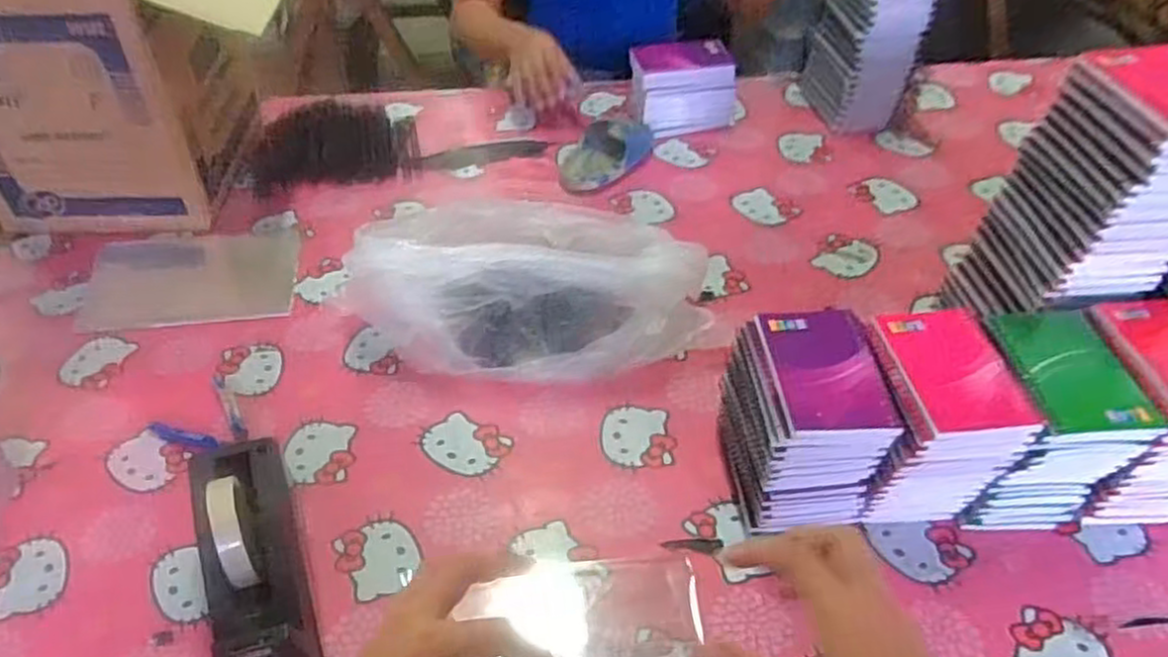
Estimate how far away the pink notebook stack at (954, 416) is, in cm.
64.9
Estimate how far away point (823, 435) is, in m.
0.599
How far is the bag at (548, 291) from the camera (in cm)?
82.1
